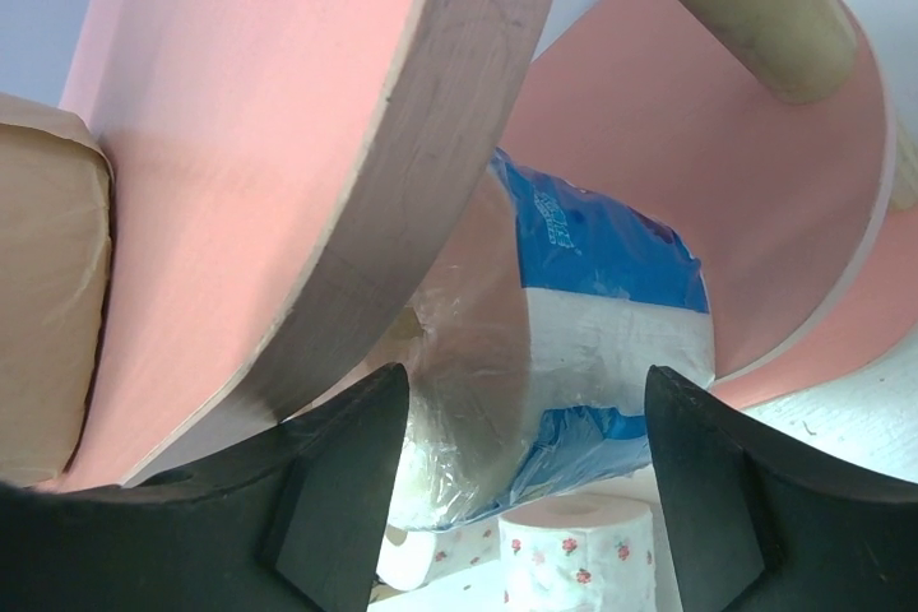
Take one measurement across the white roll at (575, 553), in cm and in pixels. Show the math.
True size ~ 10.7 cm
Edge pixels: (500, 553), (653, 553)
Size in the image = 653 - 500 = 153 px
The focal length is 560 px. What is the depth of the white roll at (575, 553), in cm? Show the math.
Distance = focal length * true size / size in the image = 560 * 10.7 / 153 = 39.2 cm
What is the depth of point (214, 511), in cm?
5.8
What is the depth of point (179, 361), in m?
0.093
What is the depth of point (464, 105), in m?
0.061
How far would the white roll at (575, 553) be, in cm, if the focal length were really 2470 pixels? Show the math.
Distance = focal length * true size / size in the image = 2470 * 10.7 / 153 = 172.7 cm
